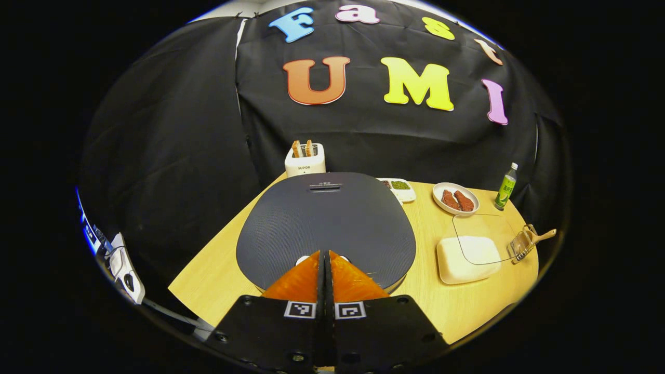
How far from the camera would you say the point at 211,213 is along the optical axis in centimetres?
67.5

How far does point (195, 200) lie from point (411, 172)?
1080 millimetres

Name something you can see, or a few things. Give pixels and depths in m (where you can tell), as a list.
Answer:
- closed rice cooker (326, 223): 0.175 m
- divided dish (400, 188): 0.570 m
- rice container (460, 259): 0.233 m
- clear lid (480, 234)
- plate (455, 198): 0.490 m
- pale button (301, 258)

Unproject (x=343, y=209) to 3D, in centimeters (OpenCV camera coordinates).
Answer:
(1.2, 2.6, 19.3)

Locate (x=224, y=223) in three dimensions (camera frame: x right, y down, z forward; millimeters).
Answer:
(-601, 214, 753)

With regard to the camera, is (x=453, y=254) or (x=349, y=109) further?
(x=349, y=109)

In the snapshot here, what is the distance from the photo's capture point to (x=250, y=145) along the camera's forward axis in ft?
2.48

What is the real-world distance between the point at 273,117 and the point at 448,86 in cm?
85.3

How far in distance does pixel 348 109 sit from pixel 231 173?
666 mm

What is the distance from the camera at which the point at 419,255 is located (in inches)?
12.24

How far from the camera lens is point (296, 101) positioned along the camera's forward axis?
24.70 inches

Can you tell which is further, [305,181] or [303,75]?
[303,75]

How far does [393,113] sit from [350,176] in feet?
1.86

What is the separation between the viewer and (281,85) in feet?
1.92

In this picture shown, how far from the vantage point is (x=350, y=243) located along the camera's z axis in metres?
0.15

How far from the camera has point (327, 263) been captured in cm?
12.2

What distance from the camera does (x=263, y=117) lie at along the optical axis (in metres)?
0.67

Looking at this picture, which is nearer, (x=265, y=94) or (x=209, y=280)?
(x=209, y=280)
